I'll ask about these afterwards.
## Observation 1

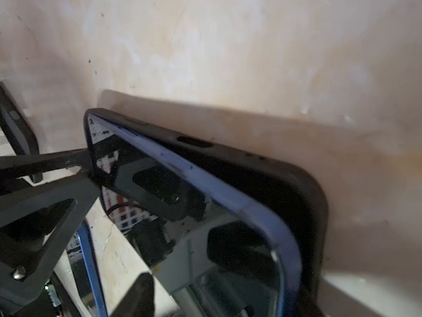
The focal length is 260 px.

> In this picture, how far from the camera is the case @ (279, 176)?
Approx. 7.9 centimeters
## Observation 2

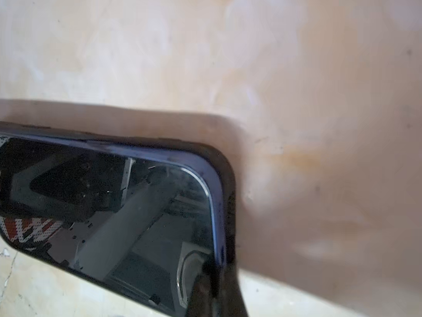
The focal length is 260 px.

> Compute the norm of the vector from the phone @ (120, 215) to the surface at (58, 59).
Approx. 6.4 centimeters
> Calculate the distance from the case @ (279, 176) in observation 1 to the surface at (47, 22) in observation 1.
Approx. 20.3 centimeters
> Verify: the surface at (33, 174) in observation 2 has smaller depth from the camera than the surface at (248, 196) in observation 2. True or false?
False
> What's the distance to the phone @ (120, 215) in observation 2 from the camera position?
Approx. 10.7 centimeters
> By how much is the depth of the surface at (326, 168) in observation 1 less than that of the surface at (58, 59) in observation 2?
2.5 centimeters
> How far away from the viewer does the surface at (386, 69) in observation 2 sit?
Approx. 6.0 centimeters
